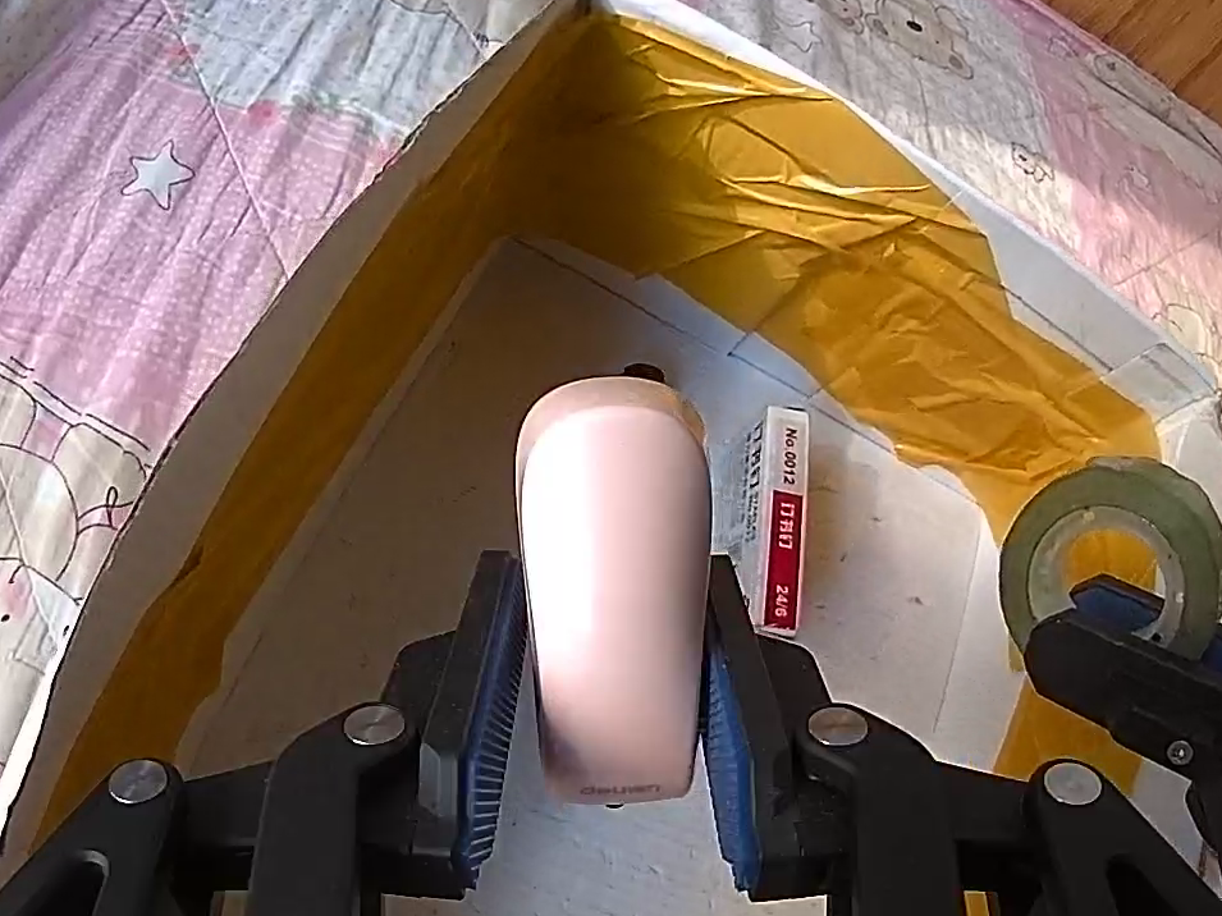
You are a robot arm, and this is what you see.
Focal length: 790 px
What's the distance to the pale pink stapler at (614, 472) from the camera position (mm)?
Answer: about 93 millimetres
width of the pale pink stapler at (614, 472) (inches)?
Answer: about 0.9 inches
